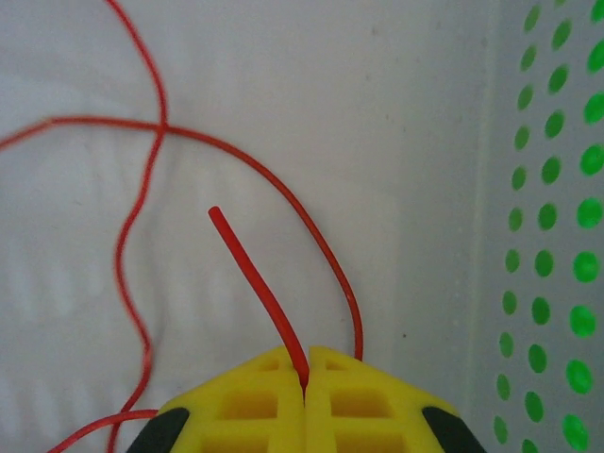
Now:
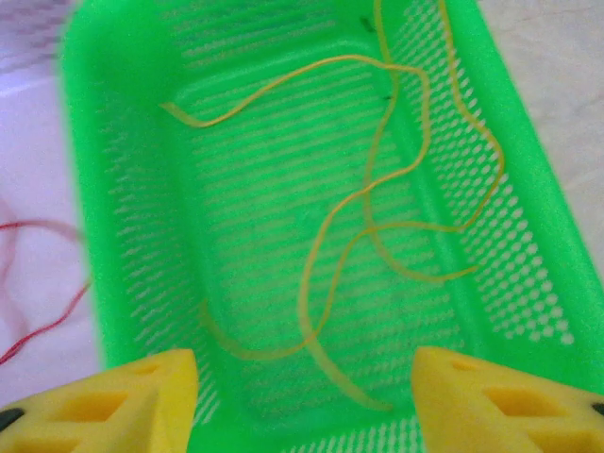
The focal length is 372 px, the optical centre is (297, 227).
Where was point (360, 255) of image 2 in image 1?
out of view
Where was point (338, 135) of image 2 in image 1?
out of view
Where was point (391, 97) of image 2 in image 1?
out of view
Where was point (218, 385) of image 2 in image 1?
out of view
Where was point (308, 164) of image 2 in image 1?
out of view
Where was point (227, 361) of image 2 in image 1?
out of view
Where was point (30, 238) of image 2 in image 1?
[204, 177]
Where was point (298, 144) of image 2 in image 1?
out of view
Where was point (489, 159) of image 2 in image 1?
out of view
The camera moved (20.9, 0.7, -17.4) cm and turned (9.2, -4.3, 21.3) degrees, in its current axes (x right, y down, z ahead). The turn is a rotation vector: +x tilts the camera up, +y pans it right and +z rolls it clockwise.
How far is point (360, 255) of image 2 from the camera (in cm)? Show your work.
In image 1: out of view, so can't triangulate
Depth by eye ≈ 29.3 cm
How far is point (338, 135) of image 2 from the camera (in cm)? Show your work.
In image 1: out of view, so can't triangulate
Depth by eye ≈ 31.2 cm
